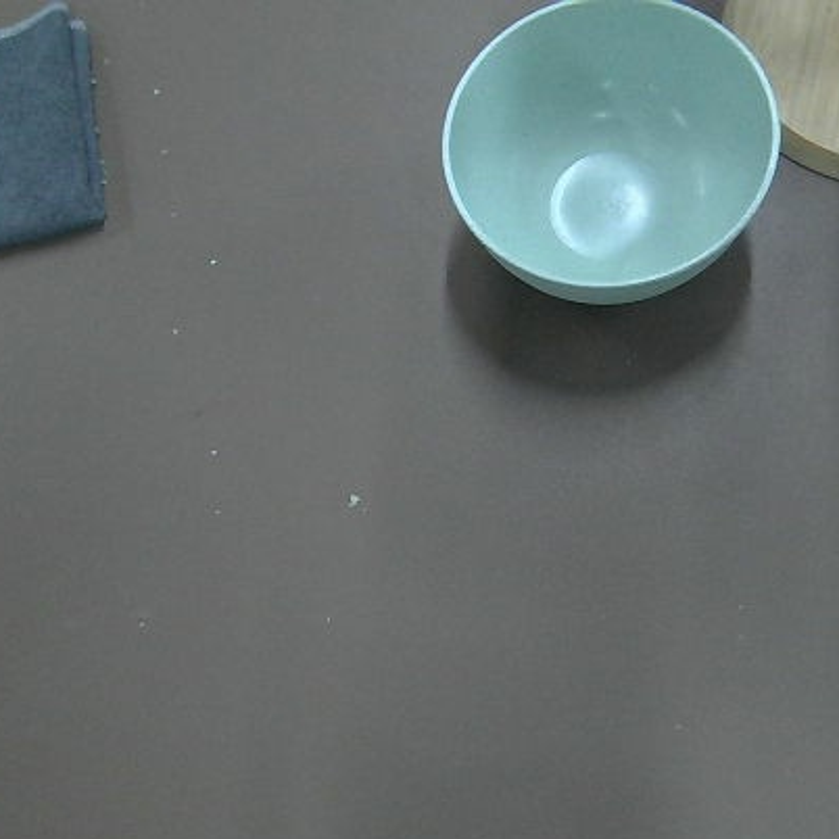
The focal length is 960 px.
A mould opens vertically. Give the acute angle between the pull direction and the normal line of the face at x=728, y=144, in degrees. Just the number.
59
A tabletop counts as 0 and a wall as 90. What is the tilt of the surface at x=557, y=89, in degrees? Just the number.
52
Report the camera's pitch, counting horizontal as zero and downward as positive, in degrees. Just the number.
69
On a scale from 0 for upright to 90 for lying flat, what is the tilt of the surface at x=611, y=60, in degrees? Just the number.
33
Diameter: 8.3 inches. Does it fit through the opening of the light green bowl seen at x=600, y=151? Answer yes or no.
no
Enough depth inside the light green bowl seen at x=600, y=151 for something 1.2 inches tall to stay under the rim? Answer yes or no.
yes
